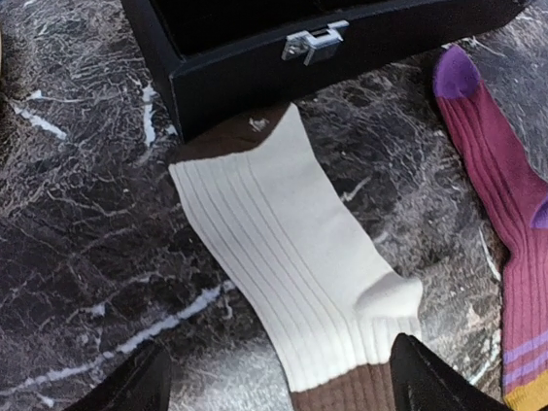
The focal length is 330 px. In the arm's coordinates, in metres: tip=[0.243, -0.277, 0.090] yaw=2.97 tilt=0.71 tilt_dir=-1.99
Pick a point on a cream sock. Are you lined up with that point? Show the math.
Cream sock: at (332, 306)
Spot straight below the gripper: (247, 318)
Gap right in the picture ≈ 0.046 m
Gap up in the picture ≈ 0.005 m
Picture right, in the arm's axes = (cos(yaw), sin(yaw)) = (cos(2.97), sin(2.97)) = (-0.985, 0.171)
Picture up, in the arm's axes = (-sin(yaw), cos(yaw)) = (-0.171, -0.985)
Move = gap right × picture right + gap up × picture up = 0.046 × (-0.985, 0.171) + 0.005 × (-0.171, -0.985) = (-0.046, 0.003) m
New position = tip + move = (0.243, -0.277) + (-0.046, 0.003) = (0.197, -0.274) m
Distance to move = √((-0.046)² + 0.003²) = 0.046 m
Lined up (within 0.02 m)? 0.046 ≥ 0.02, so no
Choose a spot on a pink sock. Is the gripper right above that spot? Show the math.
Pink sock: at (527, 219)
Spot straight below the gripper: (247, 318)
Gap right in the picture ≈ 0.218 m
Gap up in the picture ≈ 0.051 m
Picture right, in the arm's axes = (cos(yaw), sin(yaw)) = (cos(2.97), sin(2.97)) = (-0.985, 0.171)
Picture up, in the arm's axes = (-sin(yaw), cos(yaw)) = (-0.171, -0.985)
Move = gap right × picture right + gap up × picture up = 0.218 × (-0.985, 0.171) + 0.051 × (-0.171, -0.985) = (-0.223, -0.013) m
New position = tip + move = (0.243, -0.277) + (-0.223, -0.013) = (0.020, -0.290) m
Distance to move = √((-0.223)² + (-0.013)²) = 0.223 m
Lined up (within 0.02 m)? 0.223 ≥ 0.02, so no
